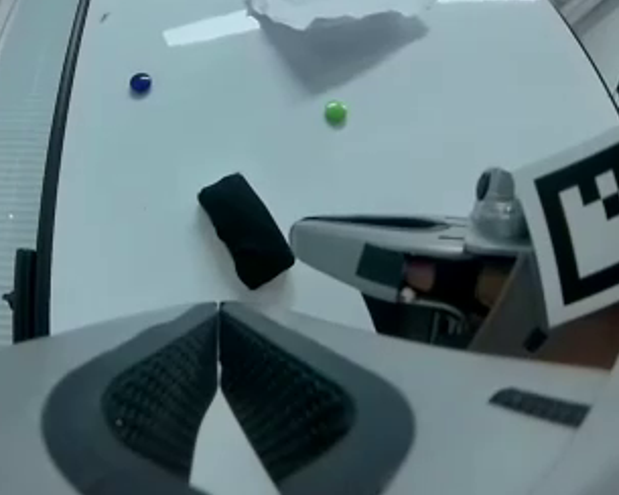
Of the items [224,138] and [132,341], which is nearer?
[132,341]

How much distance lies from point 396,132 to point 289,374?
34.4 cm

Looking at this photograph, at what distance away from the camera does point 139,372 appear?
2.69 inches

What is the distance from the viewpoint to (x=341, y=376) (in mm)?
76

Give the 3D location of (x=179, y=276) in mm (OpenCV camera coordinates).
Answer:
(-121, 33, 282)

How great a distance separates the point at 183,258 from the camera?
28.4 centimetres

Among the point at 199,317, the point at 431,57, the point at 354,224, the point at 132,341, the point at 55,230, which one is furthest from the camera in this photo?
the point at 431,57

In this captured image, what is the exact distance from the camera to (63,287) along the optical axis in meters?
0.243

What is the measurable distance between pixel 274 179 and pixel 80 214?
0.209 meters

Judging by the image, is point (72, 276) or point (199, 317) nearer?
point (199, 317)

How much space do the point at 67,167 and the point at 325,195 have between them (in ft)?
0.927

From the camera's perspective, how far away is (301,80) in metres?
0.337

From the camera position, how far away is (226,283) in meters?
0.295

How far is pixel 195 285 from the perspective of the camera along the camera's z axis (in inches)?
11.27

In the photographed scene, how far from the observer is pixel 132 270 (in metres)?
0.268

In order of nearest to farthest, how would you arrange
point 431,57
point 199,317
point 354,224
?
point 199,317
point 354,224
point 431,57

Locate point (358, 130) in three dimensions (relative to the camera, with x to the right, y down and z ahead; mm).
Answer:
(61, -132, 349)

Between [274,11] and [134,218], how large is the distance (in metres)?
0.317

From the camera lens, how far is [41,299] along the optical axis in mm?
232

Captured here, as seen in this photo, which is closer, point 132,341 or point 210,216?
point 132,341

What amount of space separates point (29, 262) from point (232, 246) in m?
0.206

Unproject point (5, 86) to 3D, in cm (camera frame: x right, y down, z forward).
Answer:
(-71.3, -34.8, 42.1)

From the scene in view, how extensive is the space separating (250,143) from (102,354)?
283mm
